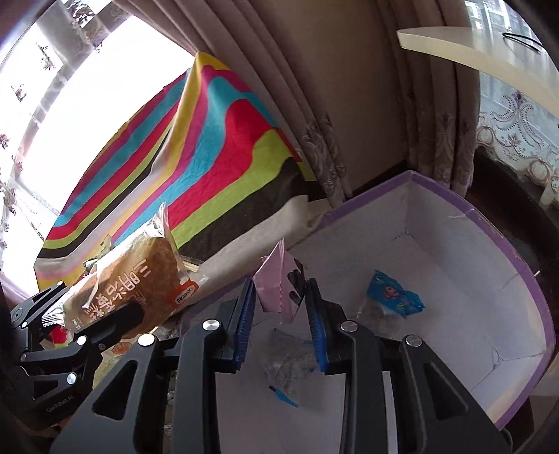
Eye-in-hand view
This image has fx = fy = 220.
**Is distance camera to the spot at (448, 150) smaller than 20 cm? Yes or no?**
no

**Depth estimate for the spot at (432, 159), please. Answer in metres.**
0.569

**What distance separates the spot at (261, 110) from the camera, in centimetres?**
25.6

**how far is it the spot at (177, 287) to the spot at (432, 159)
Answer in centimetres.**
78.6

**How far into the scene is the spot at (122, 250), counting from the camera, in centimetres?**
11.3

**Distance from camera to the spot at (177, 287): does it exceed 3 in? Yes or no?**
yes

